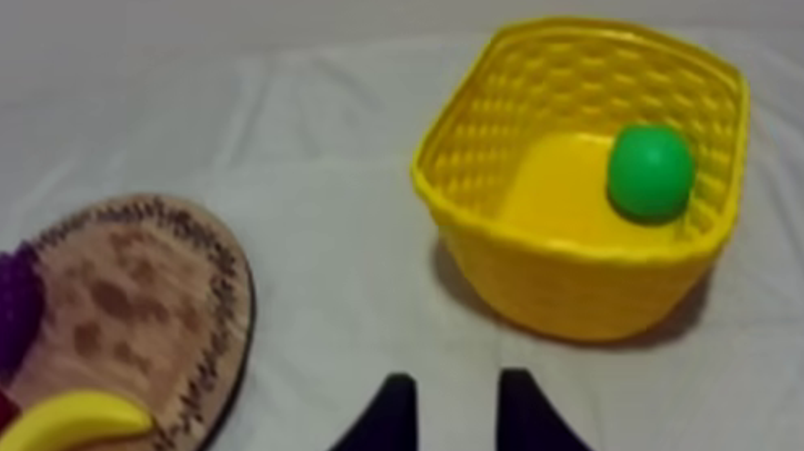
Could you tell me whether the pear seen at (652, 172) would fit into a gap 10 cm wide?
yes
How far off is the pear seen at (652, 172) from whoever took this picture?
408 mm
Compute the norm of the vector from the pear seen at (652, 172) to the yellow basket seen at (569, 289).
129 mm
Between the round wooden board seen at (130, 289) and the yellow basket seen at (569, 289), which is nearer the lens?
the yellow basket
